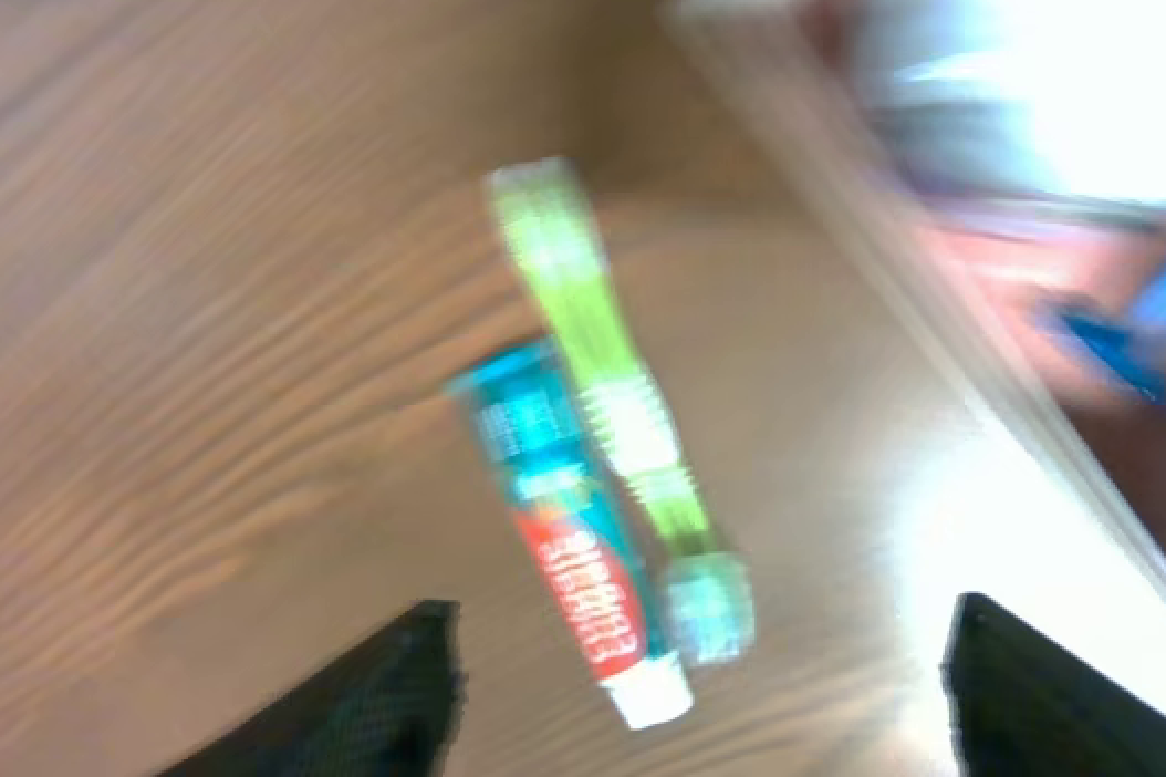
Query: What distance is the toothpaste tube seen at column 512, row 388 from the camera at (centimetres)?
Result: The camera is separated from the toothpaste tube seen at column 512, row 388 by 26.7 centimetres.
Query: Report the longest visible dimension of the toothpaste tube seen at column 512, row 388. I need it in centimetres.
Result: Taking its longest dimension, the toothpaste tube seen at column 512, row 388 measures about 15.0 centimetres.
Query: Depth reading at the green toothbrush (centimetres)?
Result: Seen from the camera, the green toothbrush lies at a depth of 26.4 centimetres.
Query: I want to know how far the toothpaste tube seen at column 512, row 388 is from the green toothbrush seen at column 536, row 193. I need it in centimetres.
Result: The direct distance between the toothpaste tube seen at column 512, row 388 and the green toothbrush seen at column 536, row 193 works out to 7.2 centimetres.
